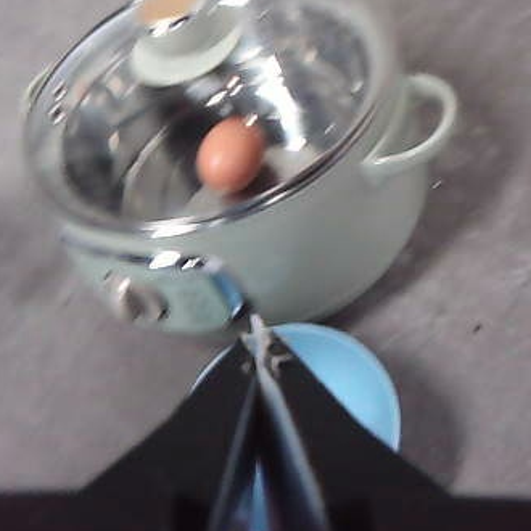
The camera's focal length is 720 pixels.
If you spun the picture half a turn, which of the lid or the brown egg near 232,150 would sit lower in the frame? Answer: the lid
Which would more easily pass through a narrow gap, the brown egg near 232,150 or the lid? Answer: the brown egg
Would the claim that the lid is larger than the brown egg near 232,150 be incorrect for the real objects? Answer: no
